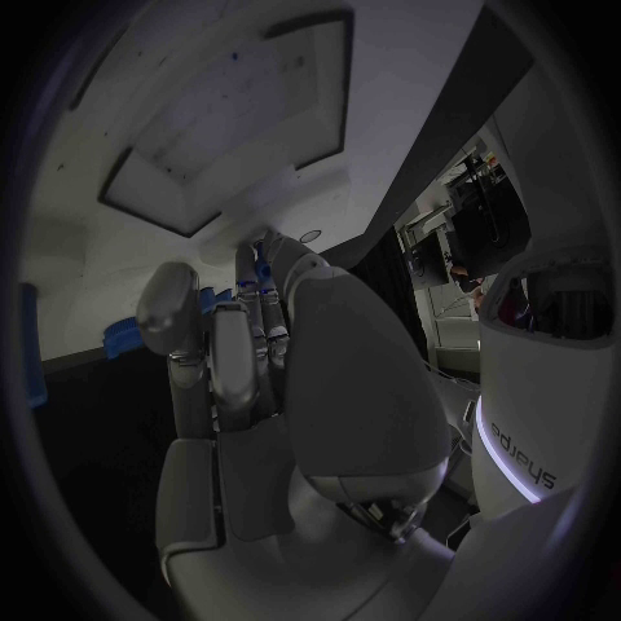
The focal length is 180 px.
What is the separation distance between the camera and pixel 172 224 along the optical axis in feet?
0.15

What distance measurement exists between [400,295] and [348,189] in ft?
4.93

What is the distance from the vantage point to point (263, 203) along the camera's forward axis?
94 mm

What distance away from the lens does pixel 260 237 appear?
0.12 meters

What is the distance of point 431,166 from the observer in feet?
0.39

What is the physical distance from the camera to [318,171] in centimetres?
8.7

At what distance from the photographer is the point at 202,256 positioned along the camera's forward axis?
109mm

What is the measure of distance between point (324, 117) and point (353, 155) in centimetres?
5.7

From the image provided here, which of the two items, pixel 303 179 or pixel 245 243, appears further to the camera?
pixel 245 243

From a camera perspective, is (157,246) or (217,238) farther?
(217,238)

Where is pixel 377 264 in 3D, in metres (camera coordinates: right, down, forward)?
(0.584, -0.301, 1.343)

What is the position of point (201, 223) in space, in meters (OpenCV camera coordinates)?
(-0.040, -0.027, 0.056)

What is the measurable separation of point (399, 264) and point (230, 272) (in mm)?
1517

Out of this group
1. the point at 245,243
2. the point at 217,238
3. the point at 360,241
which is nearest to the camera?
the point at 217,238

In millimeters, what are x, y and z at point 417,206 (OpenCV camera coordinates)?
(856, -642, 1088)

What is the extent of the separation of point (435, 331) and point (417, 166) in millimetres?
4624

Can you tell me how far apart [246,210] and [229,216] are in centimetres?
1.0

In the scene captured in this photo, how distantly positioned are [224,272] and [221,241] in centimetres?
5.1

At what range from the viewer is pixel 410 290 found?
1385mm

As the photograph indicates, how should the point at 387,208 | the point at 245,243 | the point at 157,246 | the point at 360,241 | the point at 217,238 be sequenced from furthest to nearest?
the point at 360,241 → the point at 387,208 → the point at 245,243 → the point at 217,238 → the point at 157,246

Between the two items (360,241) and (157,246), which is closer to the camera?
(157,246)

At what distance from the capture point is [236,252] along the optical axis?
129mm

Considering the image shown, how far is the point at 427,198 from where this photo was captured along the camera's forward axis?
107.8cm
